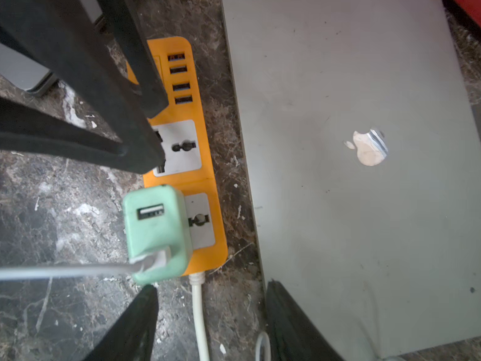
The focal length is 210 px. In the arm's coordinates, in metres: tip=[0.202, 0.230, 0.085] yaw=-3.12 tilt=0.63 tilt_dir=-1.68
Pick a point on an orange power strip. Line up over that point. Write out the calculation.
Orange power strip: pixel (205, 258)
Where the gripper would land: (206, 268)
Error right in the image: about -0.001 m
Error up in the image: about 0.006 m
Image right, in the arm's axes = (cos(yaw), sin(yaw)) = (cos(-3.12), sin(-3.12)) = (-1.000, -0.022)
Image up, in the arm's axes = (-sin(yaw), cos(yaw)) = (0.022, -1.000)
Move = error right * image right + error up * image up = -0.001 * (-1.000, -0.022) + 0.006 * (0.022, -1.000) = (0.001, -0.006) m
New position = tip + move = (0.202, 0.230) + (0.001, -0.006) = (0.203, 0.224) m
Length of the move = sqrt(0.001^2 + (-0.006)^2) = 0.006 m
Lined up to begin with (within 0.02 m)? 0.006 < 0.02, so yes
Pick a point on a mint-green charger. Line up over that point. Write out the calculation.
Mint-green charger: pixel (156, 229)
Where the gripper would land: (206, 268)
Error right in the image: about -0.026 m
Error up in the image: about 0.027 m
Image right, in the arm's axes = (cos(yaw), sin(yaw)) = (cos(-3.12), sin(-3.12)) = (-1.000, -0.022)
Image up, in the arm's axes = (-sin(yaw), cos(yaw)) = (0.022, -1.000)
Move = error right * image right + error up * image up = -0.026 * (-1.000, -0.022) + 0.027 * (0.022, -1.000) = (0.027, -0.026) m
New position = tip + move = (0.202, 0.230) + (0.027, -0.026) = (0.229, 0.204) m
Length of the move = sqrt(0.027^2 + (-0.026)^2) = 0.037 m
Lined up to begin with (within 0.02 m)? 0.037 >= 0.02, so no
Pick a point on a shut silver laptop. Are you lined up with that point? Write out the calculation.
Shut silver laptop: pixel (365, 216)
Where the gripper would land: (206, 268)
Error right in the image: about 0.130 m
Error up in the image: about 0.031 m
Image right, in the arm's axes = (cos(yaw), sin(yaw)) = (cos(-3.12), sin(-3.12)) = (-1.000, -0.022)
Image up, in the arm's axes = (-sin(yaw), cos(yaw)) = (0.022, -1.000)
Move = error right * image right + error up * image up = 0.130 * (-1.000, -0.022) + 0.031 * (0.022, -1.000) = (-0.129, -0.034) m
New position = tip + move = (0.202, 0.230) + (-0.129, -0.034) = (0.073, 0.196) m
Length of the move = sqrt((-0.129)^2 + (-0.034)^2) = 0.133 m
Lined up (within 0.02 m)? 0.133 >= 0.02, so no
